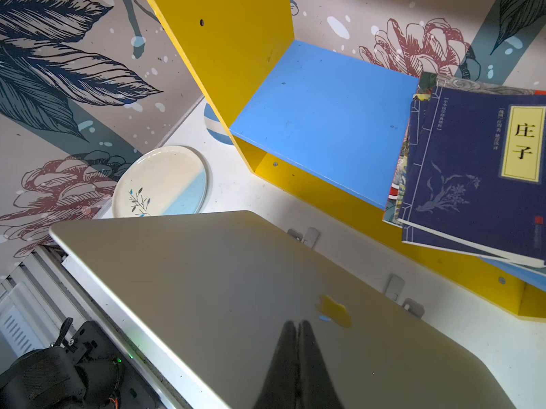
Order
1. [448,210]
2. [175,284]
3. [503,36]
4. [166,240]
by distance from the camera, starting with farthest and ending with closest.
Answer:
[503,36], [448,210], [166,240], [175,284]

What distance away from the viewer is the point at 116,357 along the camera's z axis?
0.424 m

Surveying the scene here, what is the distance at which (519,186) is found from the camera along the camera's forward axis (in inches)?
8.32

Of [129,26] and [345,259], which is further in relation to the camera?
[129,26]

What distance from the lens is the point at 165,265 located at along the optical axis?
14.1cm

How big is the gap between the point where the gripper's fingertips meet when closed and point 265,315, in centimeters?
4.1

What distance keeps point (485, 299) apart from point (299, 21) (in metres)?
0.687

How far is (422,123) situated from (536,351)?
1.147 feet

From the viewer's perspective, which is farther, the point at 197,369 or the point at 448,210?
the point at 448,210

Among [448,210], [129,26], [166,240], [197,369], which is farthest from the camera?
[129,26]

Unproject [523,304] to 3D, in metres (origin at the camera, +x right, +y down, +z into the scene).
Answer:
(0.369, 0.138, 0.302)

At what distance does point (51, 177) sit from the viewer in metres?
0.506

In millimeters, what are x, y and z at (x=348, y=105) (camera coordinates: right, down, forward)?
(115, -137, 332)

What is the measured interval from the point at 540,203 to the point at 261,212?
0.387 metres

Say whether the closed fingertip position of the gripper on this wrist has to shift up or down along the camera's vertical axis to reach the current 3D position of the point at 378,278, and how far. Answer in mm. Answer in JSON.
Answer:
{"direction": "down", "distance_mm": 67}

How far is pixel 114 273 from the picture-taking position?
0.393 ft

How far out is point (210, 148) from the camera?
0.546 meters

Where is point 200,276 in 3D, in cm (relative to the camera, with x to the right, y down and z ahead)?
(-4.3, 4.1, 14.4)

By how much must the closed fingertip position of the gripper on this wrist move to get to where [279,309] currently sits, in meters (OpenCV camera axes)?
(-0.005, 0.011, 0.048)

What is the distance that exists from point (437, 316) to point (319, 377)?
15.12 inches

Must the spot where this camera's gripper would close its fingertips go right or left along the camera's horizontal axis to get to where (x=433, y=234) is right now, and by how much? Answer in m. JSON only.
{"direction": "right", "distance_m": 0.163}

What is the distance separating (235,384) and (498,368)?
0.427 m

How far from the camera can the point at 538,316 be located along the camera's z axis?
0.272 meters

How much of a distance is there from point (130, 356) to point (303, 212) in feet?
1.247

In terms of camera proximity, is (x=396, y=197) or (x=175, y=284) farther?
(x=396, y=197)

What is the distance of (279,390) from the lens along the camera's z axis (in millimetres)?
62

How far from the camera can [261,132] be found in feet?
1.146
